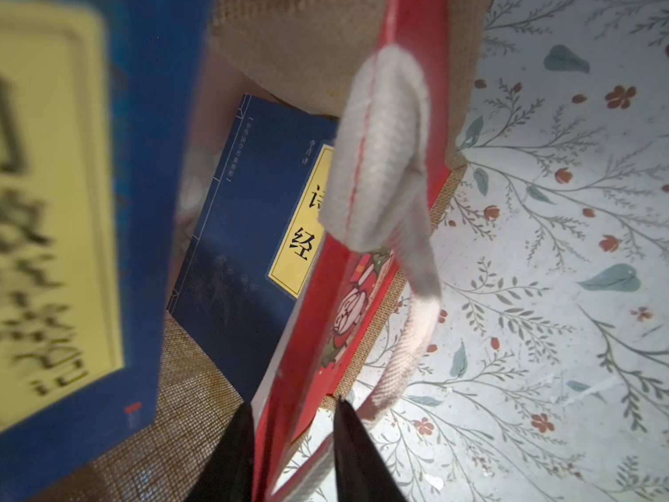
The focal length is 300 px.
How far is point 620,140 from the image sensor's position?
0.249 m

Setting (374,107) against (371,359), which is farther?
(371,359)

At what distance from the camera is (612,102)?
0.824ft

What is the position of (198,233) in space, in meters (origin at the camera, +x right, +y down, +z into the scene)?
(-0.105, -0.013, 0.218)

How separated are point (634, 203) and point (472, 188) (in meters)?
0.105

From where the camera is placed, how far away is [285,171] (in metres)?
0.192

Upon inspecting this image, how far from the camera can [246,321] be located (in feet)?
0.659

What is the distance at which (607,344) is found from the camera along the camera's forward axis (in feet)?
0.813

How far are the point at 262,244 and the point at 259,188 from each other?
0.035 m

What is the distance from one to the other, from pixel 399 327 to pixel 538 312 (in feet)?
0.358

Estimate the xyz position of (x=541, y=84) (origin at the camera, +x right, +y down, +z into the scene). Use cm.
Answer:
(16.6, -12.6, 26.5)

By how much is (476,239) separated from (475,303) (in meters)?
0.052

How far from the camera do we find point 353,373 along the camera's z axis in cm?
29.5

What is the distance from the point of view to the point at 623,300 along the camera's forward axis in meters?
0.246

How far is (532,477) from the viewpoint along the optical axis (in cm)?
25.9

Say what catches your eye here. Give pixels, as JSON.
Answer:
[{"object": "white handle", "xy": [379, 152]}]

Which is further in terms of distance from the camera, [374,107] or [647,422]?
[647,422]
